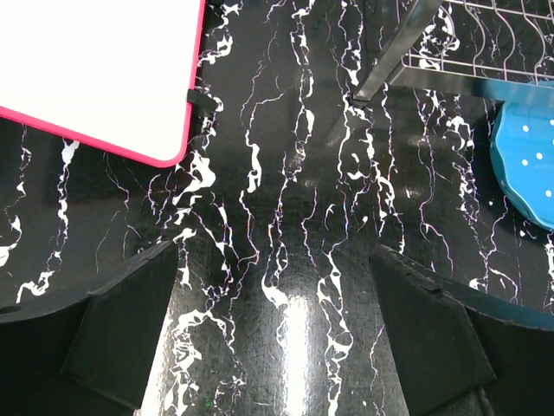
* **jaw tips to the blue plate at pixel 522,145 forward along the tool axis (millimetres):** 234
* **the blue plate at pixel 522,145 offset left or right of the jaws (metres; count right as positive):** +0.288
